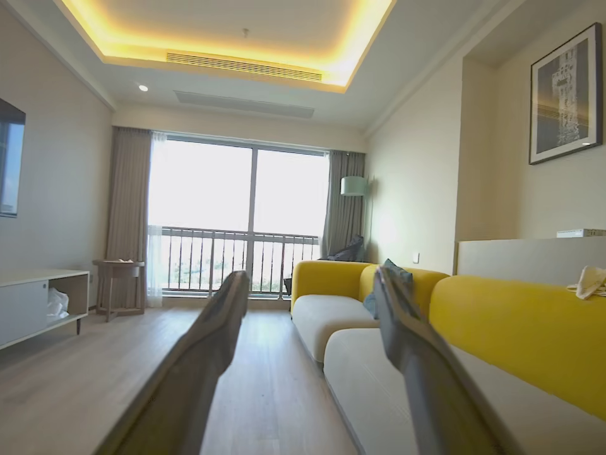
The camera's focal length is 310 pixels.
Point to the can, then give the depth in feet.
Answer: This image doesn't seem to have a can in it.
Can you estimate how far pixel (553, 139) is from the yellow-backed sofa at pixel (536, 341) (feet)?
Answer: roughly 3.8 feet
